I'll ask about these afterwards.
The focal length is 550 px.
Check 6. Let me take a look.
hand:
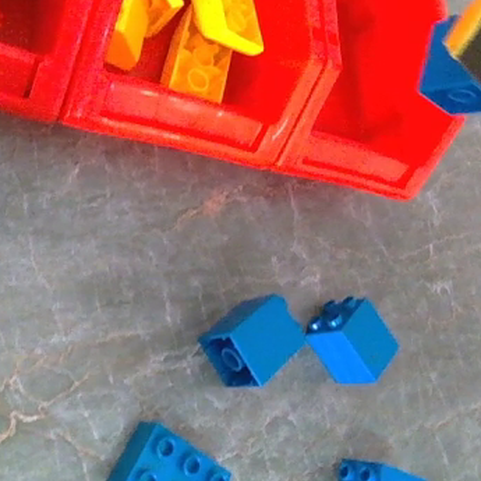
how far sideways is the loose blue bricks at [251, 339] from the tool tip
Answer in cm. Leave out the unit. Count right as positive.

1.1

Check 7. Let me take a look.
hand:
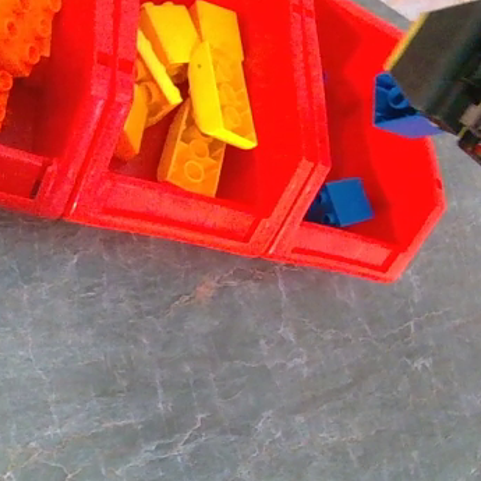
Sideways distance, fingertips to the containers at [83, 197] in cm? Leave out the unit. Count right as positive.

-6.9

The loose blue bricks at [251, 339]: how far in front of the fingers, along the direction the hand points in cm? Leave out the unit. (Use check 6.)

15.1

